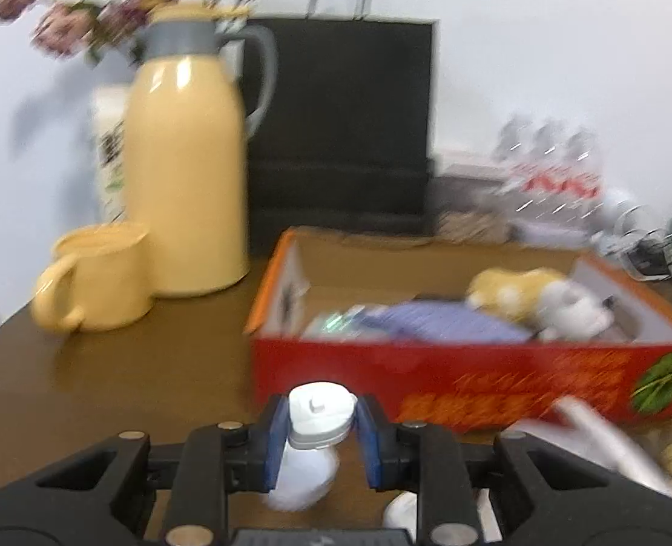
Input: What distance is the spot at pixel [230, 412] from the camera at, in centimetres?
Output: Roughly 29 centimetres.
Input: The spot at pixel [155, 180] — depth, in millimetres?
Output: Roughly 423 millimetres.
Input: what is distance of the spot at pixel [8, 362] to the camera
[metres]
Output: Roughly 0.31 metres.
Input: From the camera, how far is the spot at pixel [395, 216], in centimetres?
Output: Roughly 59 centimetres.
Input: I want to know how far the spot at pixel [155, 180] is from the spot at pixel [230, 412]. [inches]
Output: Roughly 10 inches.
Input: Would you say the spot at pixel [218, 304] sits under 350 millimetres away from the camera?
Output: No.
